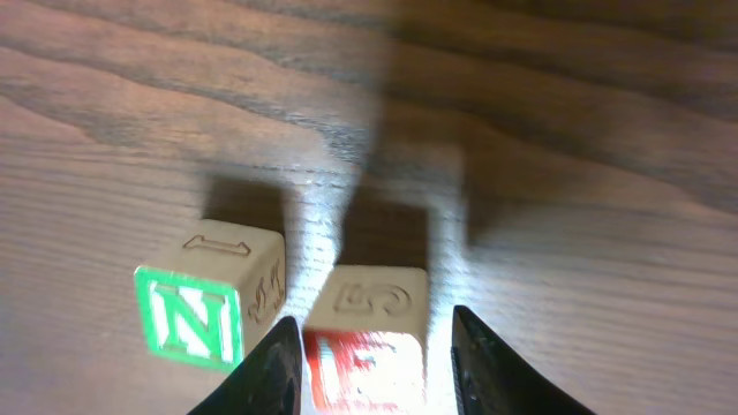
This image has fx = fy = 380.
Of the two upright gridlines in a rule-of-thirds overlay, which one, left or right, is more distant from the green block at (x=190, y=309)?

Right

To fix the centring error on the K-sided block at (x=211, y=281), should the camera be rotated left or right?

Left

